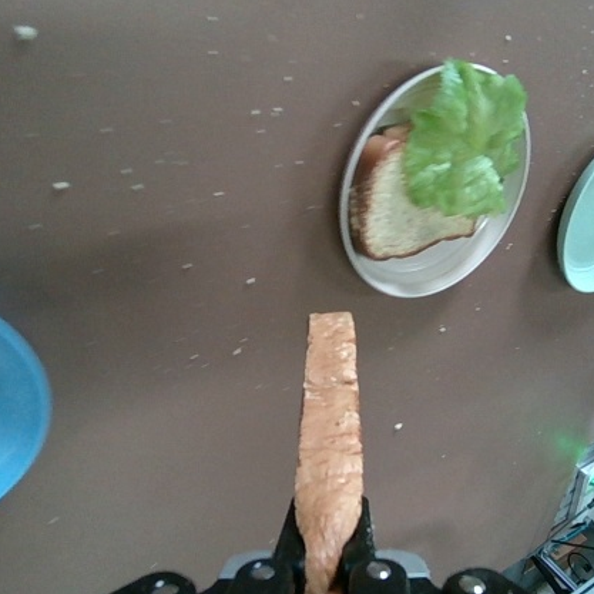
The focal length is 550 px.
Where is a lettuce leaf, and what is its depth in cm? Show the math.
Location: (460, 155)
Opposite edges: (448, 213), (480, 71)
Apparent size = sqrt((480 - 448)^2 + (213 - 71)^2) = 146 px
Real size ≈ 10.9 cm
Distance from the camera = focal length * real size / apparent size = 550 * 10.9 / 146 = 41.1 cm
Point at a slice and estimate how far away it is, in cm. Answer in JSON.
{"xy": [391, 228], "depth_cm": 44.6}
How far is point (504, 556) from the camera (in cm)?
103.0
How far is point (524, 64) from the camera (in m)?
0.48
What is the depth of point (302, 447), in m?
0.14
